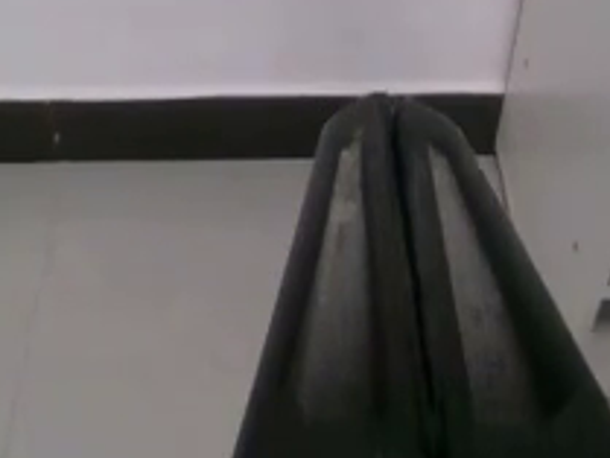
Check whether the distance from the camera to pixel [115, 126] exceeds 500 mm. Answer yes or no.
yes

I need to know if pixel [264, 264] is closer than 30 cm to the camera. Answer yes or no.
no

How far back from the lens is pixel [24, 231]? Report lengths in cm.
69.2 cm, roughly.

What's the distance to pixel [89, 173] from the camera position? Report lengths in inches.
Somewhere near 28.6 in.

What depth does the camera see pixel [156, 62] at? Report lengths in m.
Maybe 0.669 m.

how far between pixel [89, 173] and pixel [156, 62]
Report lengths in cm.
Just about 11.1 cm.

